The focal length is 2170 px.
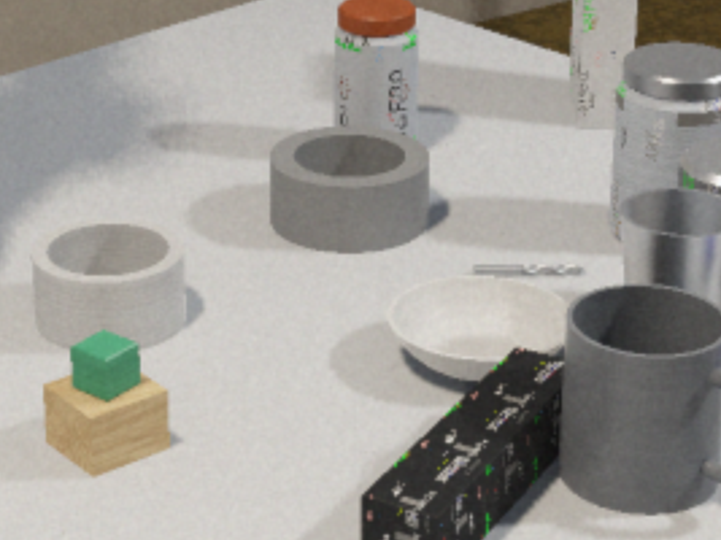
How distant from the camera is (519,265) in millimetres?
1410

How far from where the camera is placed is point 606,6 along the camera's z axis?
160.4cm

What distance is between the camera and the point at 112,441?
3.868 ft

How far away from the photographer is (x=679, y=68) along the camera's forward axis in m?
1.41

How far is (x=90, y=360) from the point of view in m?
1.18

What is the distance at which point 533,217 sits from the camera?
4.910ft

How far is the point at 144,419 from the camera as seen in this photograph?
1.19 meters

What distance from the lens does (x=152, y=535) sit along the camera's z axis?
1.13 meters

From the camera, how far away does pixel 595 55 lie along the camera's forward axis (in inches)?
63.78
